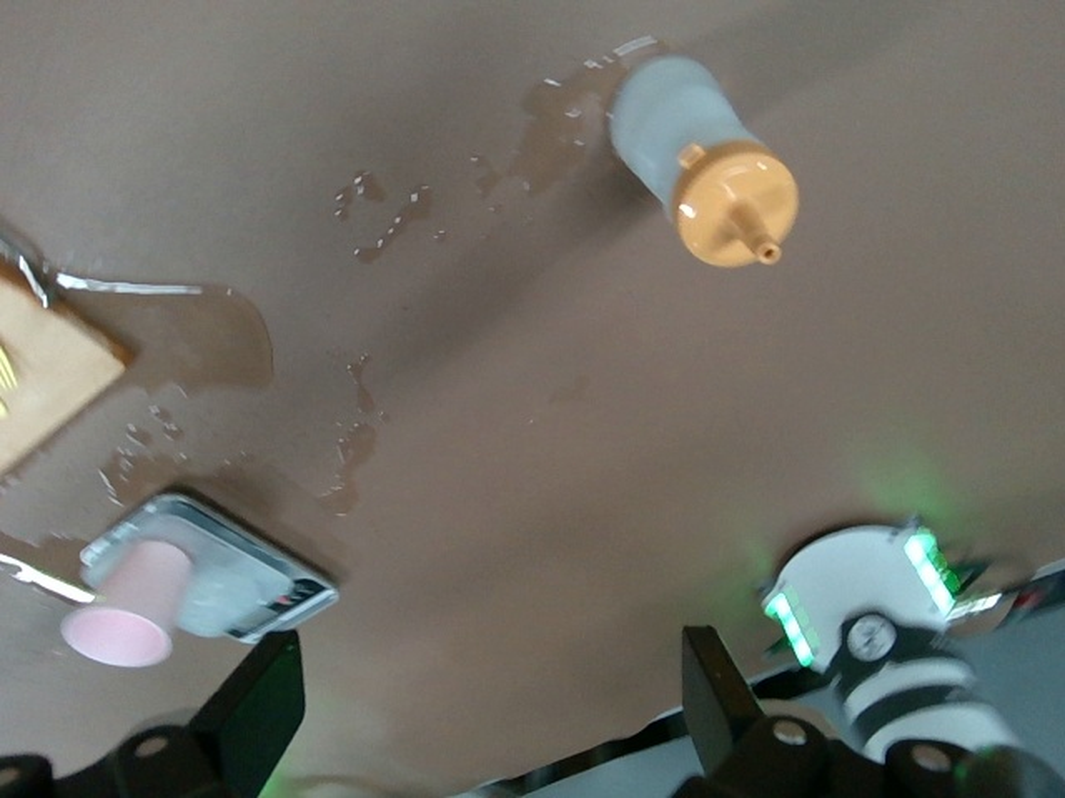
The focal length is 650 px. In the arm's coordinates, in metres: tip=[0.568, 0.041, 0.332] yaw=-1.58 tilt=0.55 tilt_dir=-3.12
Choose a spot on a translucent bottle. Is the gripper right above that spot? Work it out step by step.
Translucent bottle: pixel (726, 192)
Going straight down, the gripper lands at: (502, 177)
Error right in the image ≈ 0.100 m
Error up in the image ≈ 0.047 m, after correcting for the viewing angle (in raw pixels, the point is below the landing spot)
Image right, in the arm's axes = (cos(yaw), sin(yaw)) = (cos(-1.58), sin(-1.58)) = (-0.009, -1.000)
Image up, in the arm's axes = (-sin(yaw), cos(yaw)) = (1.000, -0.009)
Move = error right × image right + error up × image up = 0.100 × (-0.009, -1.000) + 0.047 × (1.000, -0.009) = (0.046, -0.100) m
New position = tip + move = (0.568, 0.041) + (0.046, -0.100) = (0.614, -0.059) m
Distance to move = √(0.046² + (-0.100)²) = 0.110 m
Lined up (within 0.02 m)? 0.110 ≥ 0.02, so no
